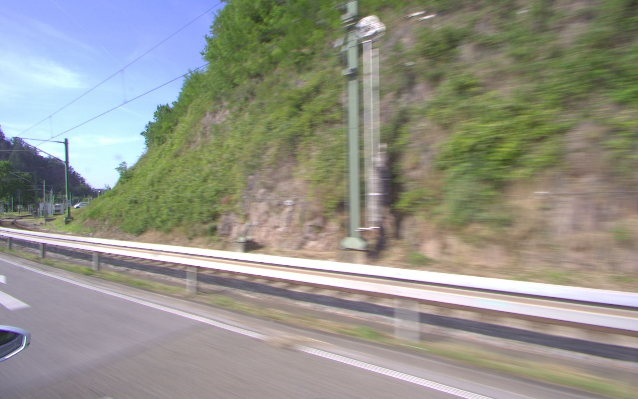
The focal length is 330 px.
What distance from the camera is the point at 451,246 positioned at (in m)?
9.10

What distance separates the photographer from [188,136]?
27.1m

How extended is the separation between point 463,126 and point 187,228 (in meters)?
13.1

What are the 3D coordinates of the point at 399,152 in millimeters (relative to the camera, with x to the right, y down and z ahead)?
(2610, -1678, 10668)

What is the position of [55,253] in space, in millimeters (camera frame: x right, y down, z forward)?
(-9619, 1679, 11891)

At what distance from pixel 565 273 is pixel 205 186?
15.2m

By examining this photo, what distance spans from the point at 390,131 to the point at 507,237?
17.1 feet

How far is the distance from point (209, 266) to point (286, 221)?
7.13 meters

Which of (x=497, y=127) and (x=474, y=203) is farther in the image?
(x=474, y=203)

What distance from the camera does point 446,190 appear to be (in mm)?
9453

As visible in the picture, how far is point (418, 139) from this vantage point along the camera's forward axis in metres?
10.3

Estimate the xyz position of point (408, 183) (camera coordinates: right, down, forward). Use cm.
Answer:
(278, -67, 1023)

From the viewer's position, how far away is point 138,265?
8.96 m

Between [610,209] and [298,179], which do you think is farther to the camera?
[298,179]

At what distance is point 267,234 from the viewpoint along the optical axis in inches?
530

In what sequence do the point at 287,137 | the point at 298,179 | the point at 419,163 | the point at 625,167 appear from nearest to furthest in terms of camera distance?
the point at 625,167, the point at 419,163, the point at 298,179, the point at 287,137

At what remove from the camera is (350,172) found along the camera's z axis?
1020cm

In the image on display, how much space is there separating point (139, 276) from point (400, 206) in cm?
722

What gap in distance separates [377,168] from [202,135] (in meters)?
19.1

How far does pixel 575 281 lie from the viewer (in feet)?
23.4

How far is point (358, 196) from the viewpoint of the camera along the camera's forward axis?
10.1 meters

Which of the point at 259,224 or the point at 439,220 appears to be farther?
the point at 259,224

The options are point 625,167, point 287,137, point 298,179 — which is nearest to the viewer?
point 625,167
